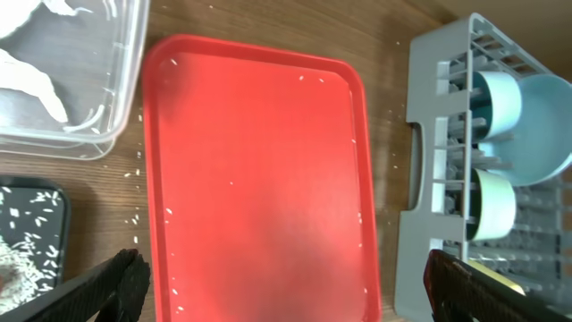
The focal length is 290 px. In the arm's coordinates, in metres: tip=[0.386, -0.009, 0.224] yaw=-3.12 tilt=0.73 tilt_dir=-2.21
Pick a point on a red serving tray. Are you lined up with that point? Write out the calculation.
Red serving tray: pixel (264, 245)
Where the gripper would land if it went straight down: (174, 212)
Offset right in the image ≈ 0.105 m
Offset up in the image ≈ -0.041 m
Image right, in the arm's axes = (cos(yaw), sin(yaw)) = (cos(-3.12), sin(-3.12)) = (-1.000, -0.022)
Image up, in the arm's axes = (-sin(yaw), cos(yaw)) = (0.022, -1.000)
Move = offset right · image right + offset up · image up = 0.105 · (-1.000, -0.022) + (-0.041) · (0.022, -1.000) = (-0.106, 0.039) m
New position = tip + move = (0.386, -0.009) + (-0.106, 0.039) = (0.280, 0.030) m
Distance to move = √((-0.106)² + 0.039²) = 0.113 m
Lined up (within 0.02 m)? 0.113 ≥ 0.02, so no
